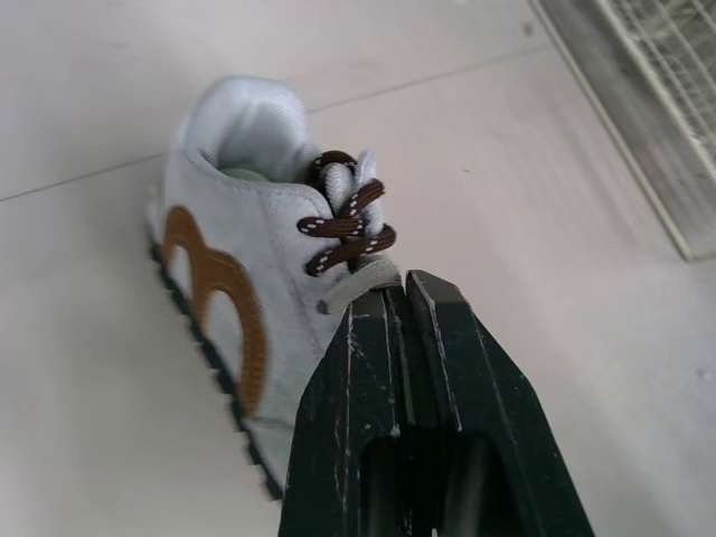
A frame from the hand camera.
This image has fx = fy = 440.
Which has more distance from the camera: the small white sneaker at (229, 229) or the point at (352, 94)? the point at (352, 94)
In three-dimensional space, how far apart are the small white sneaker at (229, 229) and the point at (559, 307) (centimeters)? 16.6 centimeters
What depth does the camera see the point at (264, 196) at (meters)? 0.112 meters
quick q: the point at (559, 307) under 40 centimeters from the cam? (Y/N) Y
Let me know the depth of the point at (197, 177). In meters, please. 0.125 meters
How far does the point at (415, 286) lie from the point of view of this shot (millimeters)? 89 millimeters
